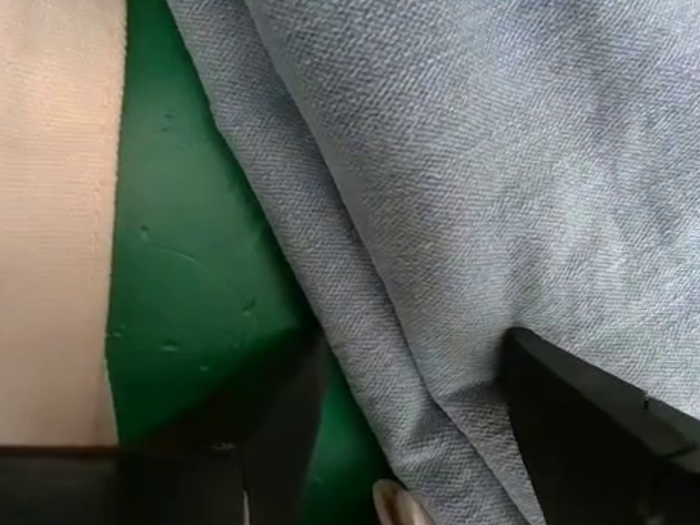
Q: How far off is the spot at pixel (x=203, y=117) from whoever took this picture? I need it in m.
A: 0.086 meters
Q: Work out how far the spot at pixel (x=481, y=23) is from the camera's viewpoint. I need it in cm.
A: 8.1 centimeters
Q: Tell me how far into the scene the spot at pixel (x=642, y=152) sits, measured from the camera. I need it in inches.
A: 3.9 inches
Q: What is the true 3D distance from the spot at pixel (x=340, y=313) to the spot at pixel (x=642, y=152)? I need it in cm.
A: 6.9 centimeters
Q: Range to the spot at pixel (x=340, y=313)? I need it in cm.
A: 9.3 centimeters
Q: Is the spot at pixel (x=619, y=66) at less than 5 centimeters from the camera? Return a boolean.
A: False
